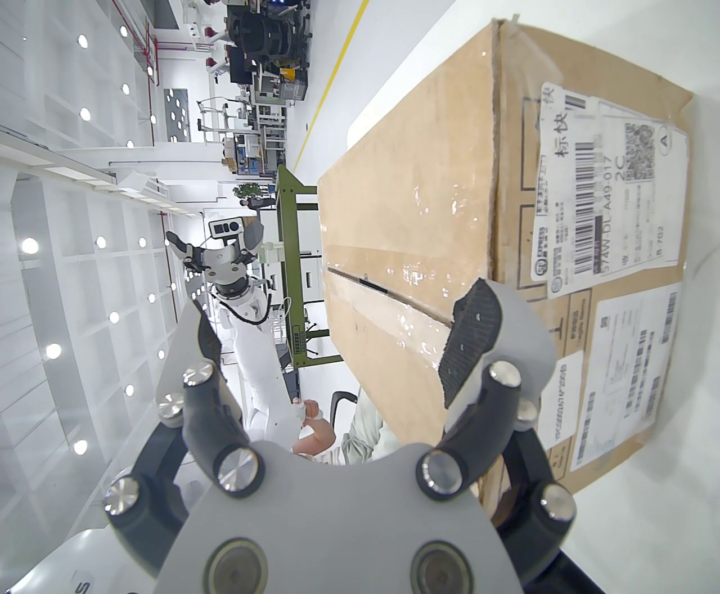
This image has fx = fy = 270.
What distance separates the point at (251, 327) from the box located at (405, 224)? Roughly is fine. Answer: 17 inches.
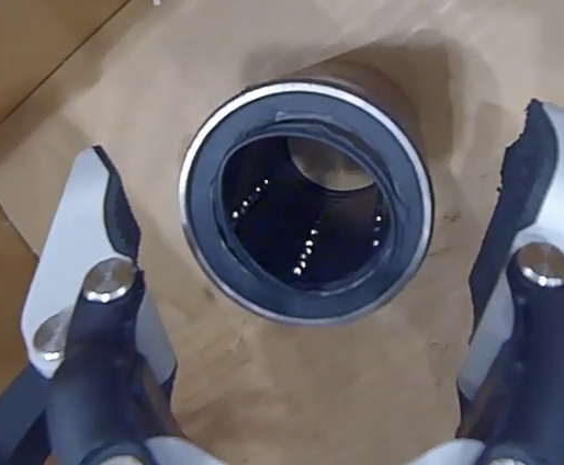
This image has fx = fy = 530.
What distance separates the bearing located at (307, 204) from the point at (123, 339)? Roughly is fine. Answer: 3 inches.
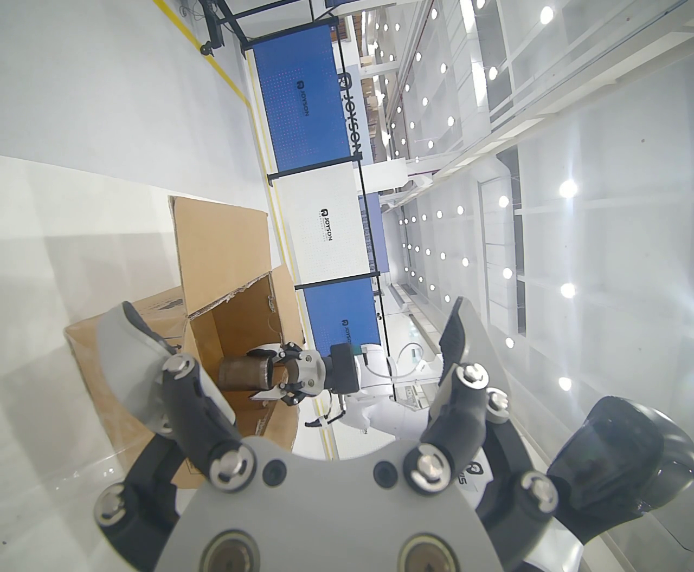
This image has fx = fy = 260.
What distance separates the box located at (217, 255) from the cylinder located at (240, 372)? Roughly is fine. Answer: 8 inches.
